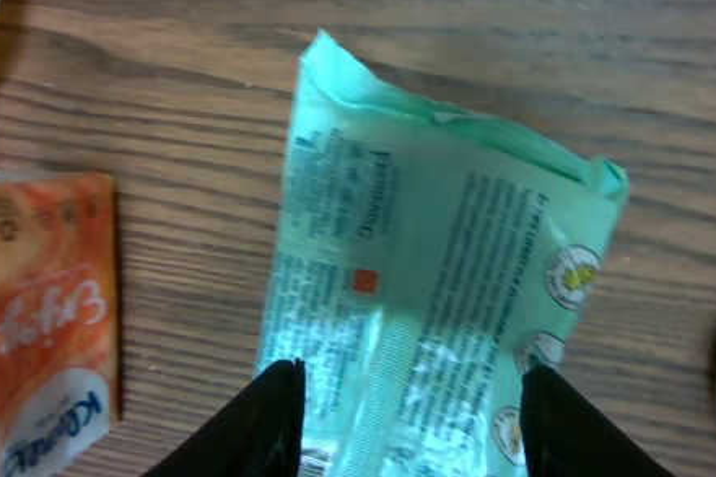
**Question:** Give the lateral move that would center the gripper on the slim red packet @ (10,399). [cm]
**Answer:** Left 8.9 cm.

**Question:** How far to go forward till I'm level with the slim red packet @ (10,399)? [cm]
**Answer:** 1.3 cm.

